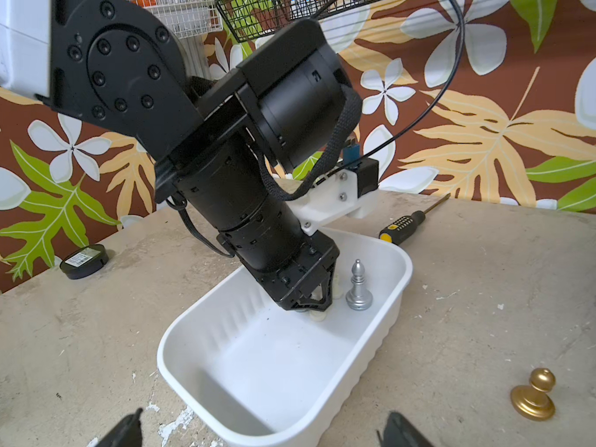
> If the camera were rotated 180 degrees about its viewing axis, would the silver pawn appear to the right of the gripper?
no
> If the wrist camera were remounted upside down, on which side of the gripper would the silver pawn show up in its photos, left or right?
left
